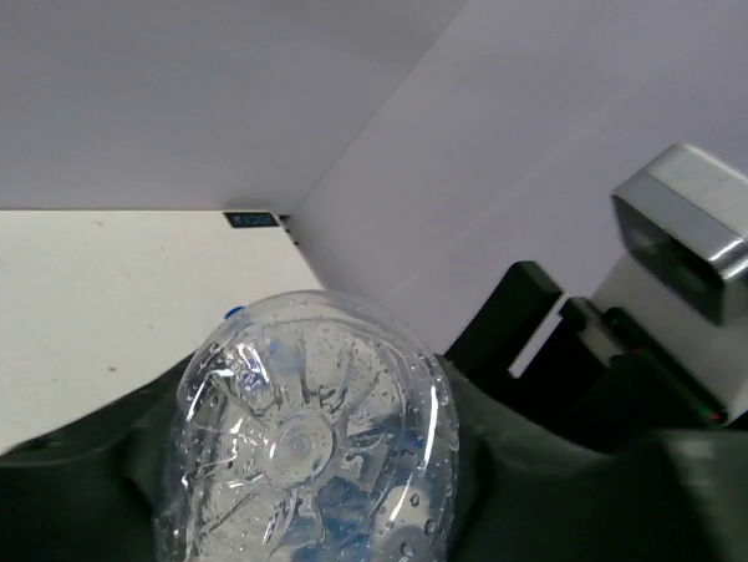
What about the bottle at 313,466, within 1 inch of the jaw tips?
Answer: No.
